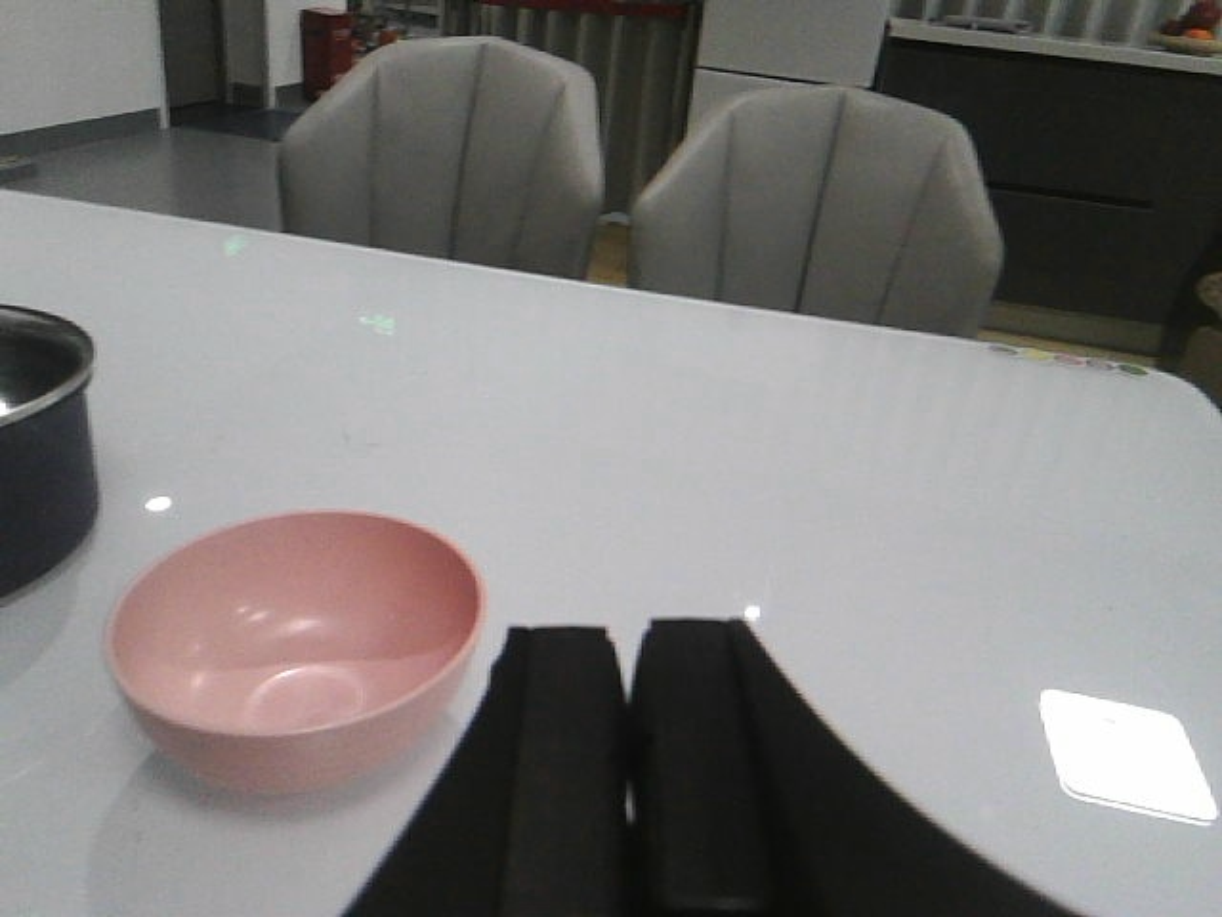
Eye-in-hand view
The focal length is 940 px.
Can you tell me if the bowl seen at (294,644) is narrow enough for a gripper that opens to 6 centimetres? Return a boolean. false
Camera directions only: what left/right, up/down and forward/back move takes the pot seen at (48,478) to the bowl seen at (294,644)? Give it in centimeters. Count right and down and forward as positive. [12, 7, -3]
